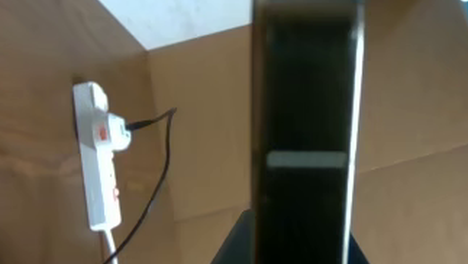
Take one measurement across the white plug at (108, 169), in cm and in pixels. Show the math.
Real size: about 20.2 cm
Endpoints: (97, 84), (116, 225)
Size in pixels = sqrt((116 - 97)^2 + (225 - 84)^2) = 142 px
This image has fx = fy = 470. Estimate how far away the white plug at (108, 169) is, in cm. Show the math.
Distance from the camera = focal length * real size / size in pixels = 470 * 20.2 / 142 = 66.9 cm
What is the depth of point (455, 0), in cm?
113.0
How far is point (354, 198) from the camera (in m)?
1.03
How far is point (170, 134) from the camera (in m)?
1.11
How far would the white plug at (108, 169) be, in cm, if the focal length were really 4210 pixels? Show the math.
Distance from the camera = focal length * real size / size in pixels = 4210 * 20.2 / 142 = 598.9 cm
